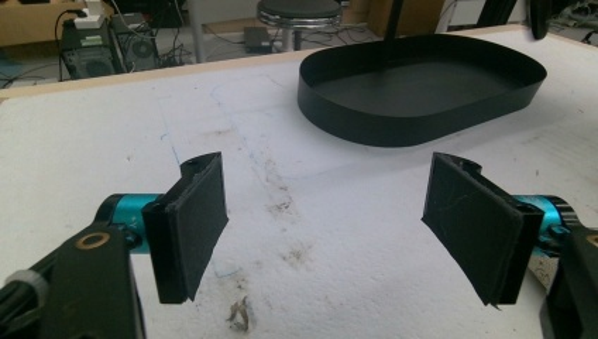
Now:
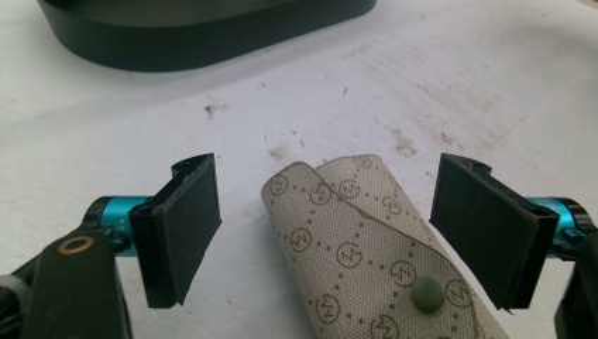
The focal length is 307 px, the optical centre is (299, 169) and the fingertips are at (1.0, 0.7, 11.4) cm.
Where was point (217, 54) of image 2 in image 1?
[427, 136]
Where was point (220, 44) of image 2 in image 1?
[431, 129]
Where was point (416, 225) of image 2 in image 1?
out of view
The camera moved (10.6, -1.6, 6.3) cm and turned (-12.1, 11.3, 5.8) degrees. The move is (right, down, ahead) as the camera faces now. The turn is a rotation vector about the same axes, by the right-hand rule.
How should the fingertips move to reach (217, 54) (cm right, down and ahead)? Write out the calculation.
In image 1: (427, 136)
Lens distortion: small
Corrected for the turn = (427, 136) rotated by (12.1, -11.3, -5.8) degrees = (358, 62)
Disparity in x = 358 − 217 = 141 px
Pixels from centre = 358 − 299 = 59 px
Depth = (focal length × move right − pixels from centre × move ahead) / disparity = (307 × 10.6 − 59 × 6.3) / 141 = (3254.2 − 371.7) / 141 = 2882.5 / 141 = 20.4 cm
Right of the camera = (x − centre x) × depth / focal length = (217 − 299) × 20.4 / 307 = -5.4 cm
Down from the camera = (y − centre y) × depth / focal length = (54 − 169) × 20.4 / 307 = -7.6 cm
Offset = (right, down, depth) − fingertips = (-5.4, -7.6, 20.4) − (1.0, 0.7, 11.4) = (-6.4, -8.3, 9.0) cm
Between the fingers? no
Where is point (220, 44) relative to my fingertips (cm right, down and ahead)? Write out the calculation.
In image 1: (431, 129)
Lens distortion: small
Corrected for the turn = (431, 129) rotated by (12.1, -11.3, -5.8) degrees = (361, 54)
Disparity in x = 361 − 220 = 141 px
Pixels from centre = 361 − 299 = 62 px
Depth = (focal length × move right − pixels from centre × move ahead) / disparity = (307 × 10.6 − 62 × 6.3) / 141 = (3254.2 − 390.6) / 141 = 2863.6 / 141 = 20.3 cm
Right of the camera = (x − centre x) × depth / focal length = (220 − 299) × 20.3 / 307 = -5.2 cm
Down from the camera = (y − centre y) × depth / focal length = (44 − 169) × 20.3 / 307 = -8.3 cm
Offset = (right, down, depth) − fingertips = (-5.2, -8.3, 20.3) − (1.0, 0.7, 11.4) = (-6.2, -9.0, 8.9) cm
Between the fingers? no
